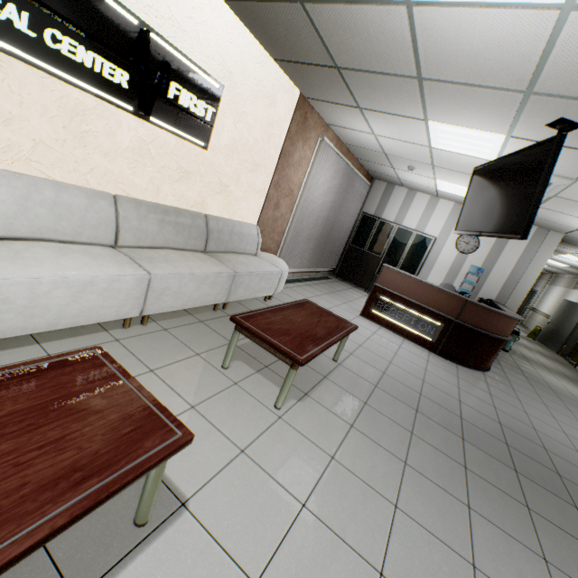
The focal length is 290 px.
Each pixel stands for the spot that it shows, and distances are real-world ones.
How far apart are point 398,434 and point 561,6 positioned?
335 cm

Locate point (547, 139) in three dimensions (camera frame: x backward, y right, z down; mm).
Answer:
(-2449, 2193, -1267)

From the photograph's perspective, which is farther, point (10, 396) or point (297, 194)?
point (297, 194)

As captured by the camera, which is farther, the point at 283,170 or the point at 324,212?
the point at 324,212

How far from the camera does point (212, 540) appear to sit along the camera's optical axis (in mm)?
1413

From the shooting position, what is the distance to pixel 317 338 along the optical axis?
2818 millimetres

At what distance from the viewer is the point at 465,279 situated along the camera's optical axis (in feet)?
26.6

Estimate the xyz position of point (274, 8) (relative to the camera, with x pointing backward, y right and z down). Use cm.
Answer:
(-282, -15, -274)

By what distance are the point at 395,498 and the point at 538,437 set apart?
3.10 m

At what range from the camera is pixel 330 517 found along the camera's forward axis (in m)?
1.74

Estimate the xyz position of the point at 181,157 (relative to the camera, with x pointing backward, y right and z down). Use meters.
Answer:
(-3.41, -1.27, -1.55)

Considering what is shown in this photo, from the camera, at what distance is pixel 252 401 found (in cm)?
245

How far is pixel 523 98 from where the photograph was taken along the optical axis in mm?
2770

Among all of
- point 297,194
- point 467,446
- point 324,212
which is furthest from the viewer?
point 324,212

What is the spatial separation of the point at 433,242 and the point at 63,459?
892 centimetres

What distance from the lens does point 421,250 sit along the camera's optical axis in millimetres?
8094

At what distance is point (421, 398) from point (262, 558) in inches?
112

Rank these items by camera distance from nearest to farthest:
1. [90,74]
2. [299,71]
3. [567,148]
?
[90,74], [567,148], [299,71]

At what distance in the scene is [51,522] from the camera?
2.76 ft

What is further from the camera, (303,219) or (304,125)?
(303,219)

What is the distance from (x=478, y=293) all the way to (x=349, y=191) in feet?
14.9

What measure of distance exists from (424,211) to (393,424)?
7286mm

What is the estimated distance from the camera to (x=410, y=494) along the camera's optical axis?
2.12 m
